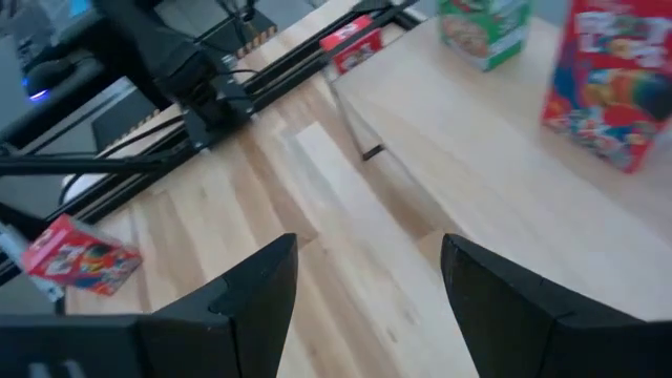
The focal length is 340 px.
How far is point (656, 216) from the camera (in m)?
0.215
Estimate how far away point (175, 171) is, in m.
0.609
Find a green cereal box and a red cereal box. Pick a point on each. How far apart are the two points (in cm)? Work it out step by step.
Green cereal box: pixel (484, 24), depth ≈ 27.7 cm
Red cereal box: pixel (607, 108), depth ≈ 21.3 cm
Gap across the image ≈ 9.9 cm
Depth gap = 27.7 - 21.3 = 6.4 cm
Distance = sqrt(gap across the image^2 + depth gap^2) = sqrt(9.9^2 + 6.4^2) = 11.8 cm
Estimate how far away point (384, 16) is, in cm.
61.9
